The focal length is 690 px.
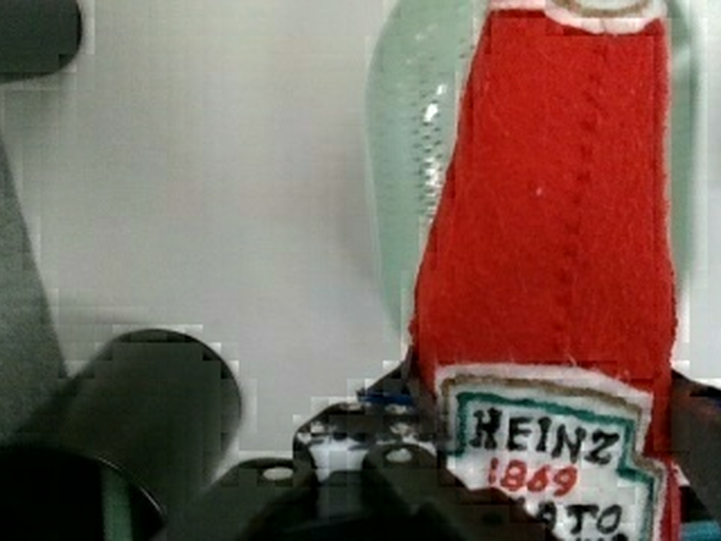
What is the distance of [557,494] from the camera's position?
135mm

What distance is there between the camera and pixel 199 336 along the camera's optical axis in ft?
1.357

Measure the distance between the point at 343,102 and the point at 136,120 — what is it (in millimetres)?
115

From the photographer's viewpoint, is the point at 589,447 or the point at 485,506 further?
the point at 589,447

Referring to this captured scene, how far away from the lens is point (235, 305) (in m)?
0.408

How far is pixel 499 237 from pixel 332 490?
0.192ft

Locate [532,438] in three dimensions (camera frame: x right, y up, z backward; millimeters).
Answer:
(34, -33, -135)

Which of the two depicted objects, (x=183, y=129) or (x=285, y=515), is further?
(x=183, y=129)

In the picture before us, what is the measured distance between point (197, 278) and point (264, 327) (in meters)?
0.048

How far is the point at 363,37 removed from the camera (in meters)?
0.361

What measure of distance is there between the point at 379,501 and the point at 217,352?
324 millimetres

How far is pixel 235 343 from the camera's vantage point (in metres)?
0.412

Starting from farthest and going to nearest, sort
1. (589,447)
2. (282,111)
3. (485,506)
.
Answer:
(282,111)
(589,447)
(485,506)

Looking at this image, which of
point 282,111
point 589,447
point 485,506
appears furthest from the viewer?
point 282,111

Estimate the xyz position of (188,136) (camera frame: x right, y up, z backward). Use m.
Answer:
(-0.094, 0.074, -0.387)

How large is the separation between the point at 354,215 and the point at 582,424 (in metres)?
0.266

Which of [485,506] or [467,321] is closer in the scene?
[485,506]

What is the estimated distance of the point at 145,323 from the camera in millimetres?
417

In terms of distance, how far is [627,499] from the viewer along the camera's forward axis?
0.443ft

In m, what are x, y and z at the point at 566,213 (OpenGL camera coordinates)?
(0.041, 0.011, -0.135)

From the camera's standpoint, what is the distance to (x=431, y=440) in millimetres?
119

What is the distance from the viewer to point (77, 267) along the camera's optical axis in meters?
0.413
